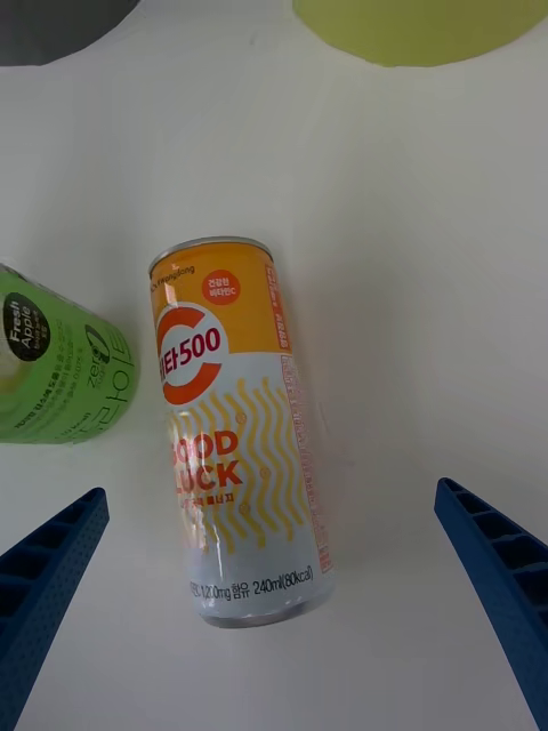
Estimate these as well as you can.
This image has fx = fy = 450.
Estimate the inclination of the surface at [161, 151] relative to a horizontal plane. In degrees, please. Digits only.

0

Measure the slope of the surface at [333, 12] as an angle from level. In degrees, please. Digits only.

87

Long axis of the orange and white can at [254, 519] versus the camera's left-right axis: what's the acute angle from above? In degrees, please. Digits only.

79

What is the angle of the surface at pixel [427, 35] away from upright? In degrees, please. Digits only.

4

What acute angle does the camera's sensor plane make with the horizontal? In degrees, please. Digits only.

14

